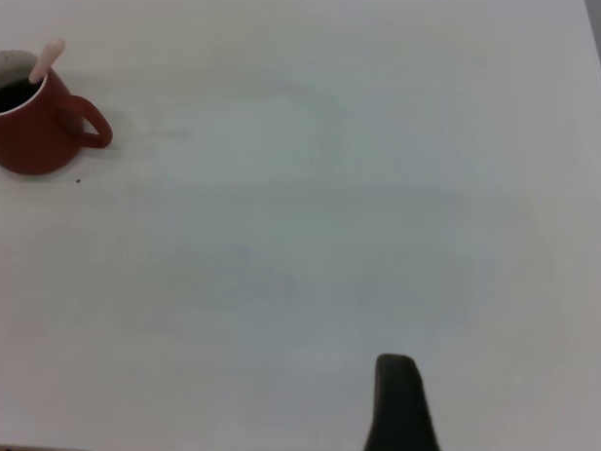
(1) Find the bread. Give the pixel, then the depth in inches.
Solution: No bread in view, so I can't say.
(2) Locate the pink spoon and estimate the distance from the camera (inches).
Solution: [47, 58], 21 inches
